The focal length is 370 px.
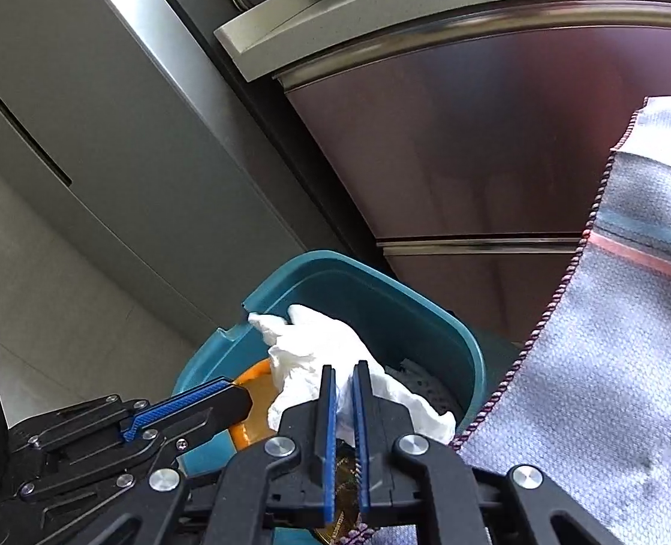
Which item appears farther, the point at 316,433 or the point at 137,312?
the point at 137,312

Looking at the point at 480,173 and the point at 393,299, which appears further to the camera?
the point at 480,173

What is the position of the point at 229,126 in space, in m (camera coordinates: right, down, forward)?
(-0.133, -0.186, 0.426)

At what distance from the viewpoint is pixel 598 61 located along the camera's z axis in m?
0.242

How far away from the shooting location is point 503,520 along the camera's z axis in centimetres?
5.9

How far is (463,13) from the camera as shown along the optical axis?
271 millimetres

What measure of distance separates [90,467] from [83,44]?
1.585 feet

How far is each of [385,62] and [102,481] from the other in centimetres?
41.6

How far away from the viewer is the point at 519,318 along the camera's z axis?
63.8 centimetres

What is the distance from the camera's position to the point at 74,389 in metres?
1.030

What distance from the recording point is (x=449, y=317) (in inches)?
7.62

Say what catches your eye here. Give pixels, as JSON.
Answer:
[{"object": "fridge", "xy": [56, 68]}]

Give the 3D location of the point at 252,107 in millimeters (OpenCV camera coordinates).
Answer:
(-113, -225, 454)

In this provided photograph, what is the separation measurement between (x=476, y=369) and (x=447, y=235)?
1.347 ft

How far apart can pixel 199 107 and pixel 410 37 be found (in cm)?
25.1

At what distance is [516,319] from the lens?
641 mm

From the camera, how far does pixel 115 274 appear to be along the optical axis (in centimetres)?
106.9

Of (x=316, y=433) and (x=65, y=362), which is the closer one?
(x=316, y=433)
